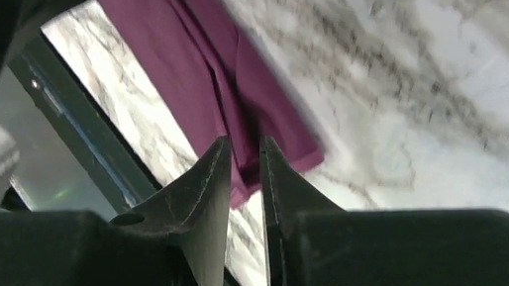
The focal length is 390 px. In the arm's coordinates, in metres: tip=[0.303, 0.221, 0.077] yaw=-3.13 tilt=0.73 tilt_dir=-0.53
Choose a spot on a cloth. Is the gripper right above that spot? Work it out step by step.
Cloth: pixel (217, 87)
Where the gripper would land: (326, 83)
Error right in the image ≈ -0.065 m
Error up in the image ≈ -0.019 m
Image right, in the arm's axes = (cos(yaw), sin(yaw)) = (cos(-3.13), sin(-3.13)) = (-1.000, -0.012)
Image up, in the arm's axes = (-sin(yaw), cos(yaw)) = (0.012, -1.000)
Move = error right × image right + error up × image up = -0.065 × (-1.000, -0.012) + (-0.019) × (0.012, -1.000) = (0.065, 0.020) m
New position = tip + move = (0.303, 0.221) + (0.065, 0.020) = (0.368, 0.241) m
Length of the move = √(0.065² + 0.020²) = 0.068 m
Lined up (within 0.02 m)? 0.068 ≥ 0.02, so no
